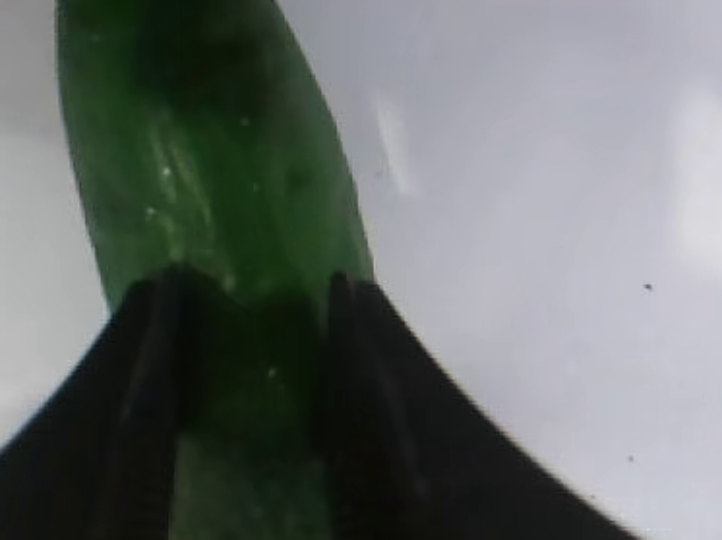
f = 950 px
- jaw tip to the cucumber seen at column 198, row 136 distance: 2.8 centimetres
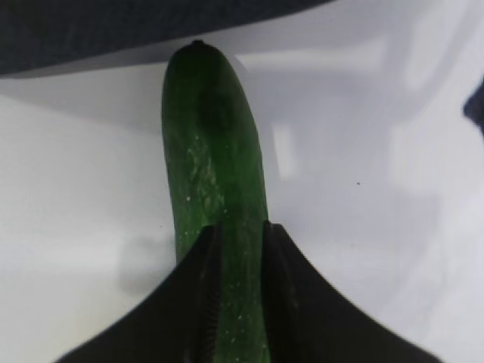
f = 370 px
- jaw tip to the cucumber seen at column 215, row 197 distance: 1.8 centimetres
